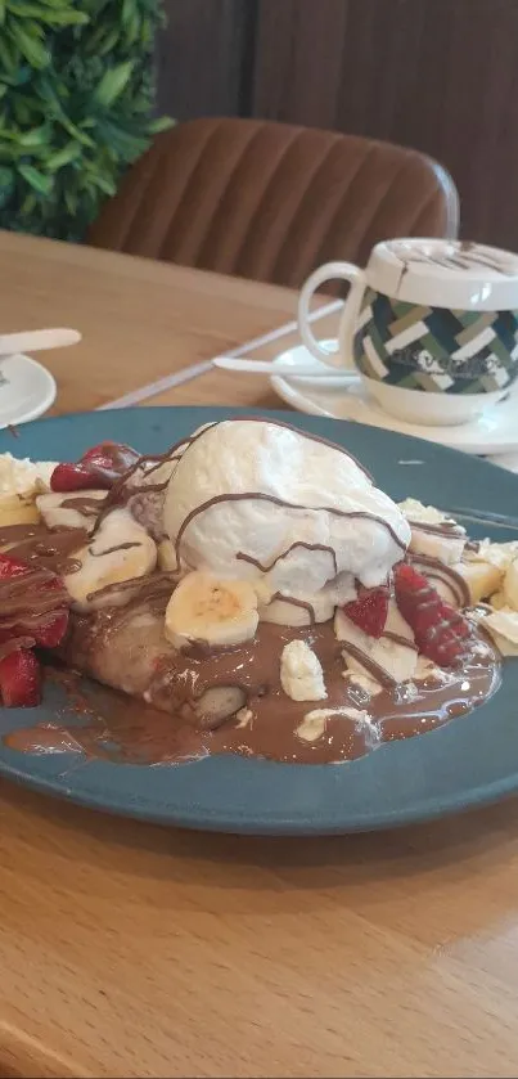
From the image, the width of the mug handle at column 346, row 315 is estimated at 3.0cm.
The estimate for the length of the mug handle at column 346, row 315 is 5.2cm.
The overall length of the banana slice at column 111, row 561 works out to 3.6cm.
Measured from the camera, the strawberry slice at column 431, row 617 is 56.5cm away.
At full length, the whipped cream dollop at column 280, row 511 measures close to 8.2cm.
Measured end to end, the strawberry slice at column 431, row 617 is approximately 3.9cm.
